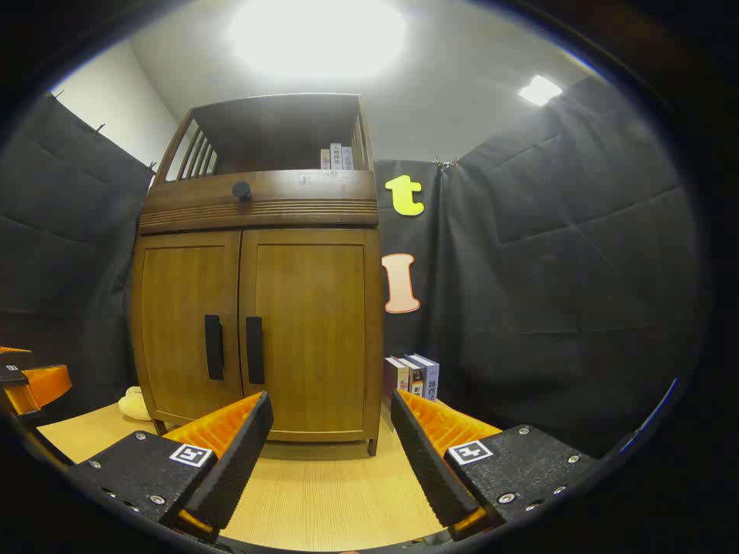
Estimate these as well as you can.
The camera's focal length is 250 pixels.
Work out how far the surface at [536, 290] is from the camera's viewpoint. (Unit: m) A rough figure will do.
The depth is 0.69 meters.
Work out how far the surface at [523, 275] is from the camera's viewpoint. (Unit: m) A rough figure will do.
The depth is 0.76 meters.
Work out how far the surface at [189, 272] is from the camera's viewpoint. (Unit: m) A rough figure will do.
The depth is 0.40 meters.
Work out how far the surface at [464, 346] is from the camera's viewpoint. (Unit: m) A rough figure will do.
The depth is 0.97 meters.
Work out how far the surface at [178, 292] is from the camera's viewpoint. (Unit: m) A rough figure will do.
The depth is 0.38 meters.
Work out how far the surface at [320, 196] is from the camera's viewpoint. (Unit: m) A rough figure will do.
The depth is 0.49 meters.
